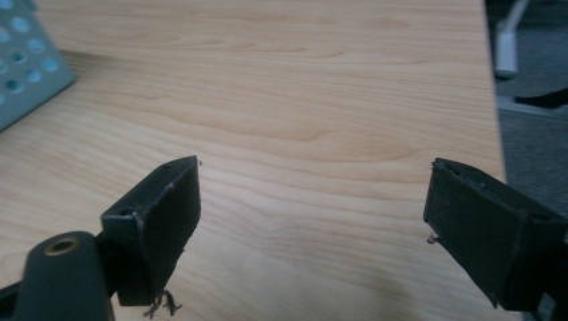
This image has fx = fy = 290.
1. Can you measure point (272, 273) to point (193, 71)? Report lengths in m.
0.187 m
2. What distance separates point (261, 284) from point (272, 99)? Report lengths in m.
0.128 m
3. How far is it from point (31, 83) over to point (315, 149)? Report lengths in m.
0.221 m
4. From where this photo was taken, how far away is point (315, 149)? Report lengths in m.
0.168 m
